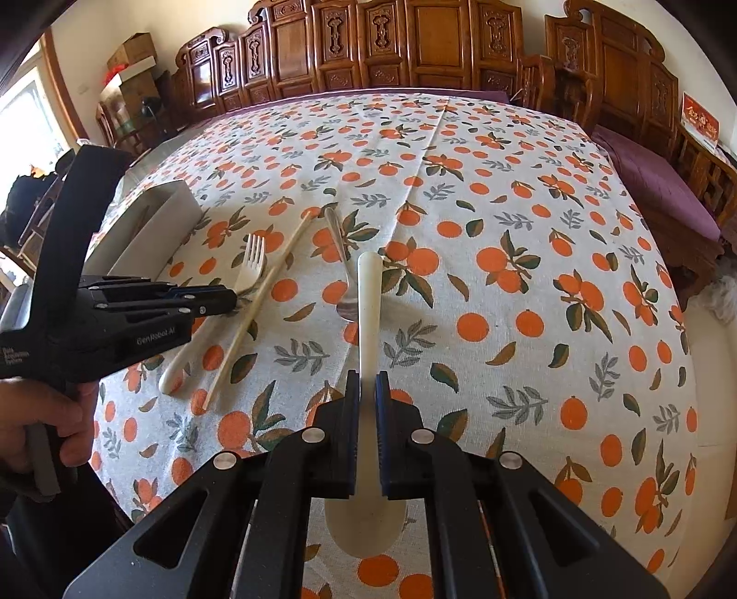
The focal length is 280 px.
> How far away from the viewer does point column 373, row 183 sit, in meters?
about 0.278 meters
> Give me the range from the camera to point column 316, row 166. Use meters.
about 0.320 meters
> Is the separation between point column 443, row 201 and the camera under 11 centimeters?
no
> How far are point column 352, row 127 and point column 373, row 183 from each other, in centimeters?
about 19.8 centimeters
